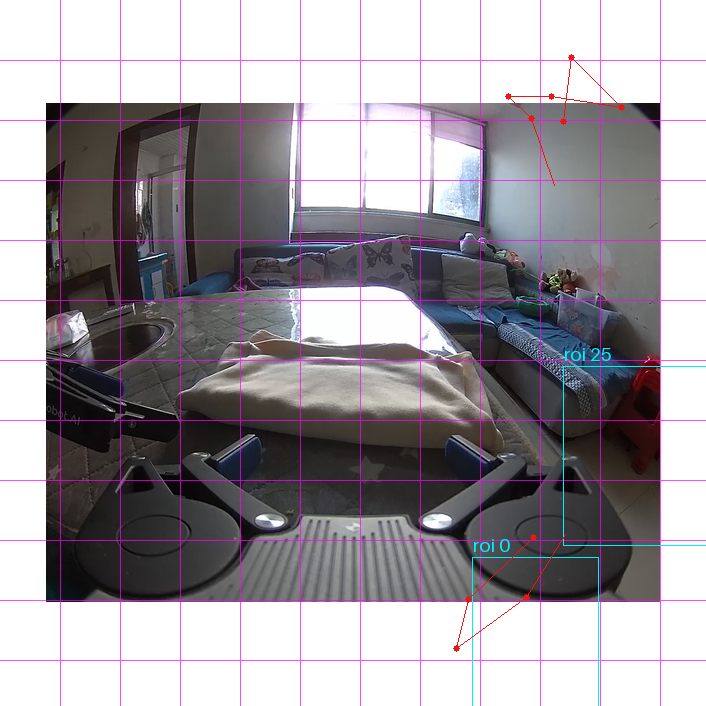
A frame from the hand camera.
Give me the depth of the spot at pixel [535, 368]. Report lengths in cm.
128 centimetres
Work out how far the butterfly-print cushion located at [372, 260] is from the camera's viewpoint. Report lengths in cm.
189 centimetres
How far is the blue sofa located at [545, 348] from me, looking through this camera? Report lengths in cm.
124 centimetres
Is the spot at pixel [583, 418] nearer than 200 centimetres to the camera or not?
yes
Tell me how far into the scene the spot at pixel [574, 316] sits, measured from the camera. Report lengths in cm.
140 centimetres
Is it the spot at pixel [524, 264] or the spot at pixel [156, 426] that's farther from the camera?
the spot at pixel [524, 264]
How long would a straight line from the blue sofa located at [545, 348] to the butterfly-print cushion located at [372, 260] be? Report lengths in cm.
126 centimetres
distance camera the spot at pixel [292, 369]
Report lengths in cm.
28 centimetres
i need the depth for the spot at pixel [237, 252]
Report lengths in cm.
187 centimetres
